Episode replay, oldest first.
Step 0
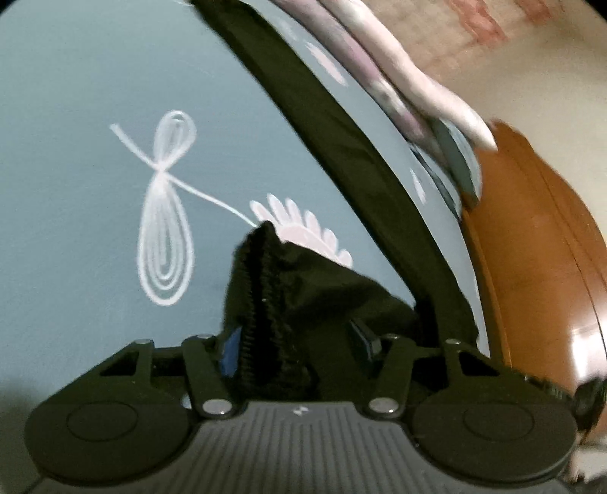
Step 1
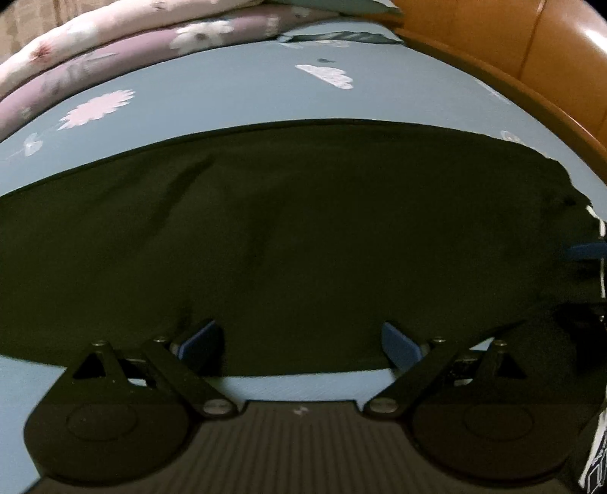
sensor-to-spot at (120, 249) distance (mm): 170
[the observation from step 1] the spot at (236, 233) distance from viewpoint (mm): 184
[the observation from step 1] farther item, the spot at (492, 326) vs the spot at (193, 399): spot at (492, 326)
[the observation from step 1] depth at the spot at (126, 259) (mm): 166
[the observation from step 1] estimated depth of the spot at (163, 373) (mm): 72
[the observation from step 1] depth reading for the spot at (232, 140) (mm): 246
